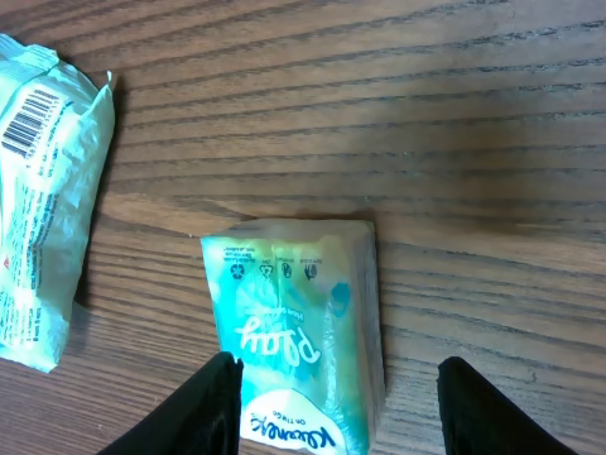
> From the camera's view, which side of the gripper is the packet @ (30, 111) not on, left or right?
right
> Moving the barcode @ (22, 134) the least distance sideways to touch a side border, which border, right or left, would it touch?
left
